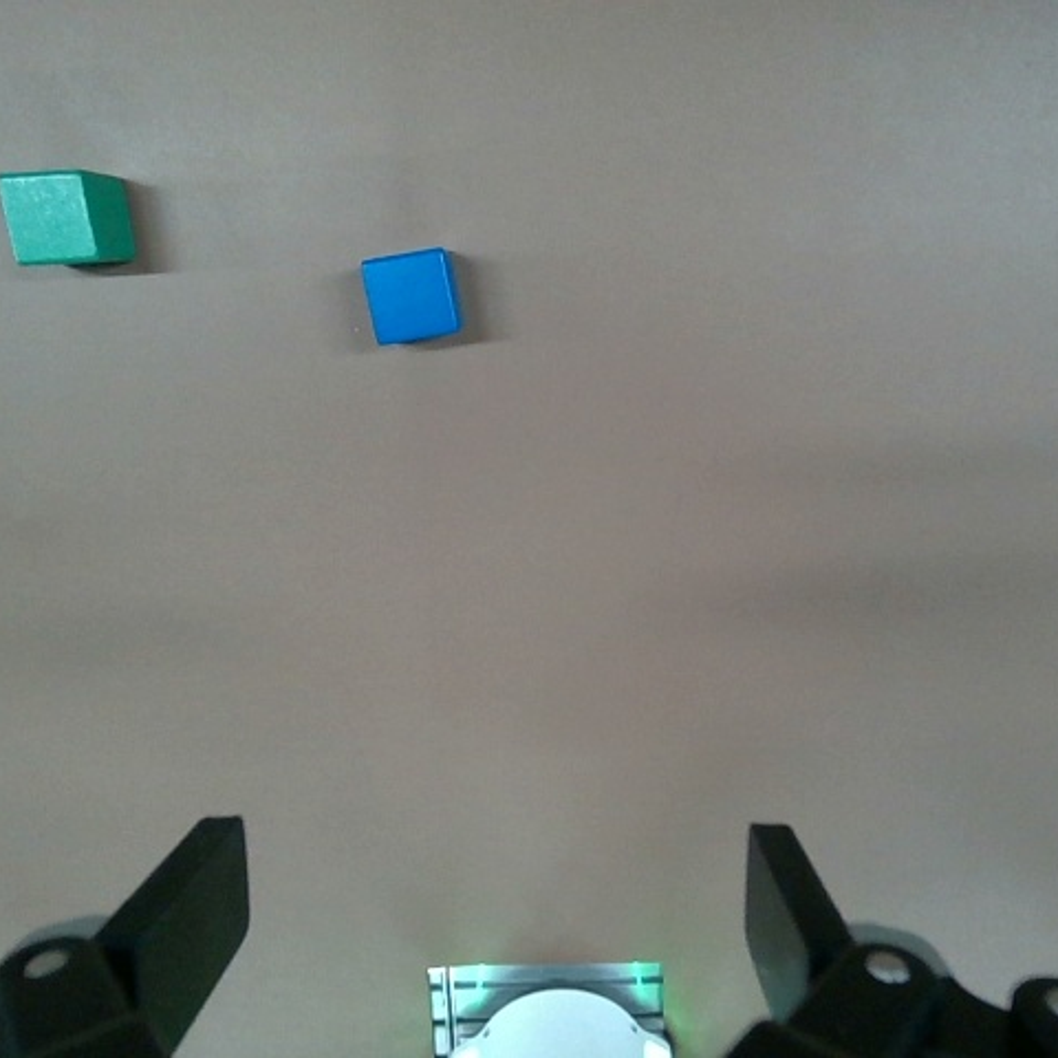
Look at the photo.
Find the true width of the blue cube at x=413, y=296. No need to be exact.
~5cm
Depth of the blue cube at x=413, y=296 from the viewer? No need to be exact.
~50cm
